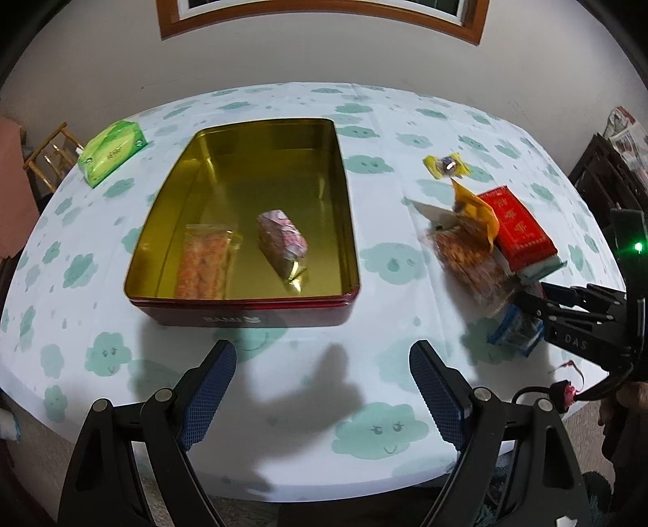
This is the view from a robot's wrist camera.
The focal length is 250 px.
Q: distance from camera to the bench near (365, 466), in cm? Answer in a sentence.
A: In this image, the depth of the bench near (365, 466) is roughly 13.6cm.
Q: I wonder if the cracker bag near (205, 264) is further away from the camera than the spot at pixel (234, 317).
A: Yes
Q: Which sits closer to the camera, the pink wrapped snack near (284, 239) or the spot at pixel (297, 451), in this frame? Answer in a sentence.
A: Between the pink wrapped snack near (284, 239) and the spot at pixel (297, 451), the one closer to the camera is the spot at pixel (297, 451).
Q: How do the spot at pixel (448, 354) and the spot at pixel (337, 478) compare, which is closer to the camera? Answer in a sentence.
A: Depth-wise, of the spot at pixel (448, 354) and the spot at pixel (337, 478), the nearer is the spot at pixel (337, 478).
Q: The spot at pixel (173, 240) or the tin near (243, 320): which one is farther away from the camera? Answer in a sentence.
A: Between the tin near (243, 320) and the spot at pixel (173, 240), the one that lies farther from the camera is the spot at pixel (173, 240).
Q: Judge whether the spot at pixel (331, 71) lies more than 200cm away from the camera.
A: No
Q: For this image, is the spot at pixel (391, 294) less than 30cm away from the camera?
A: Yes
